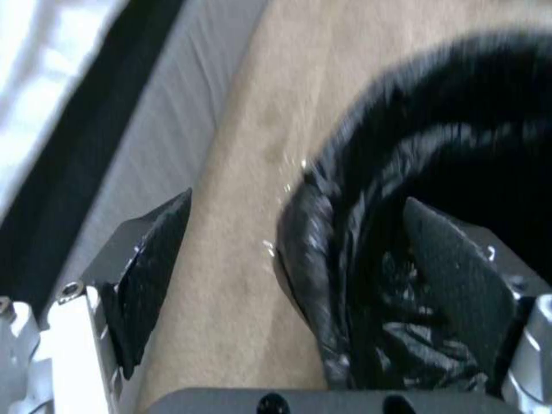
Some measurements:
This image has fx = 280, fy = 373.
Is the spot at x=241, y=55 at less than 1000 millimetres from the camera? yes
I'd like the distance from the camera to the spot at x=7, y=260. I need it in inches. Maybe 9.0 inches.
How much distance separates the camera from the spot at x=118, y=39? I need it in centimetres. Approximately 31.5 centimetres.
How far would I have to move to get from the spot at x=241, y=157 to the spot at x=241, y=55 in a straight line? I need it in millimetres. About 190 millimetres apart.
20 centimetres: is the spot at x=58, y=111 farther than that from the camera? yes
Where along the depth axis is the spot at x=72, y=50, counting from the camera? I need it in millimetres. Looks like 237 millimetres.
